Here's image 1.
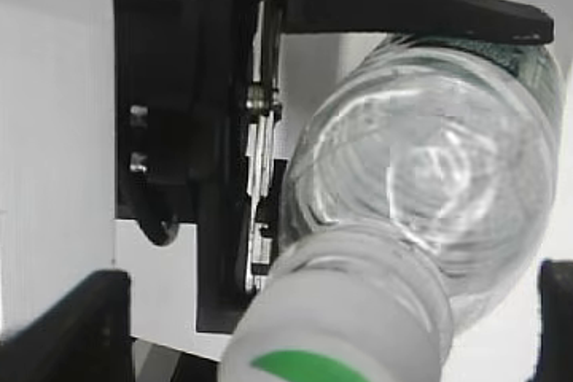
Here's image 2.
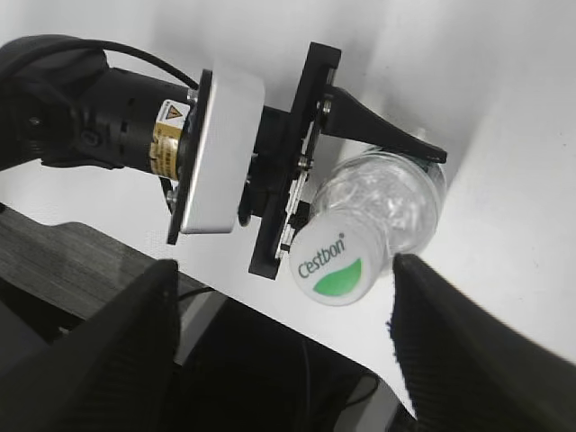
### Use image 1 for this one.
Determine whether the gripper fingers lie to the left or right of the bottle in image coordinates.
left

